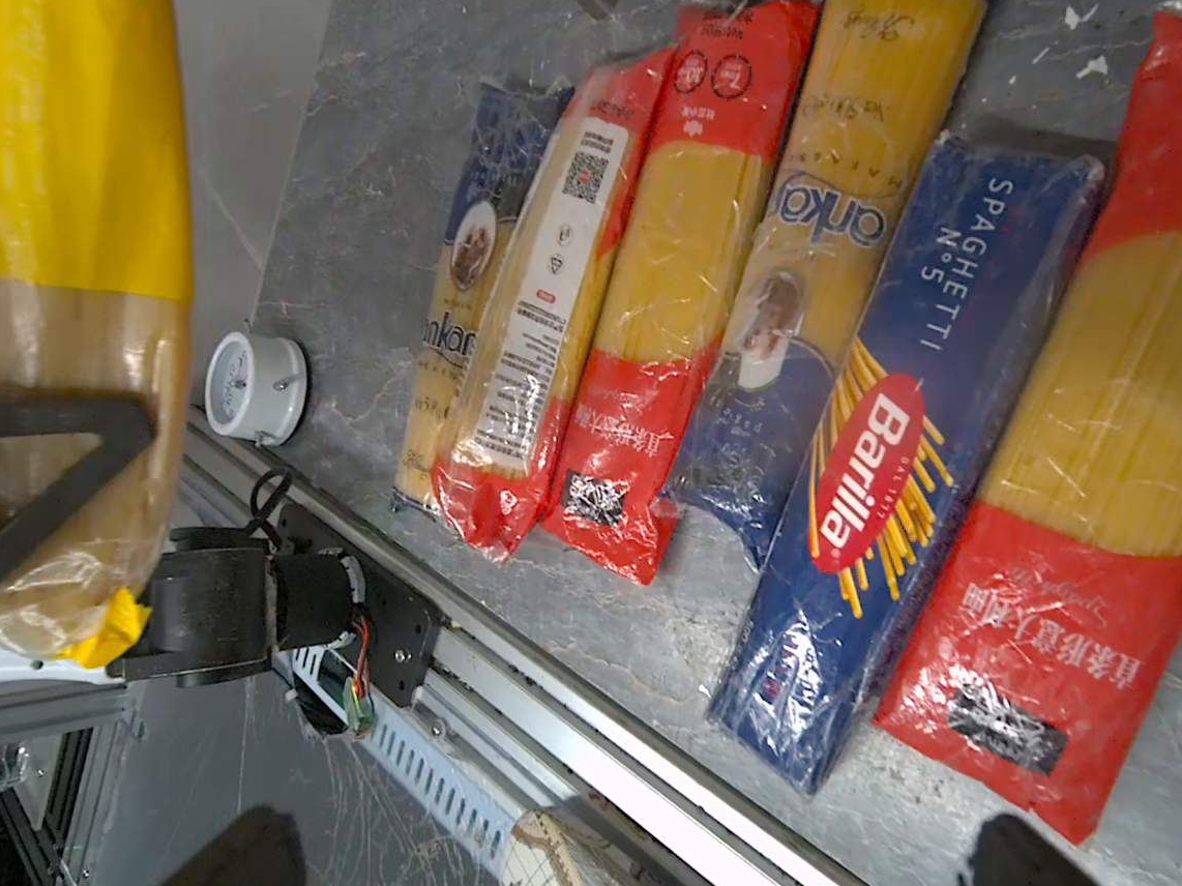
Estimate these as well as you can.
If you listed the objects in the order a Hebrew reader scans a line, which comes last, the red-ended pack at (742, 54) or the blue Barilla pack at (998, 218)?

the red-ended pack

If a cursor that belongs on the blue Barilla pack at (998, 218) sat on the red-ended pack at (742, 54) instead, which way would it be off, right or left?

left

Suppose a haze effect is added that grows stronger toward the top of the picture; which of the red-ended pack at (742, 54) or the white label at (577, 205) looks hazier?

the red-ended pack

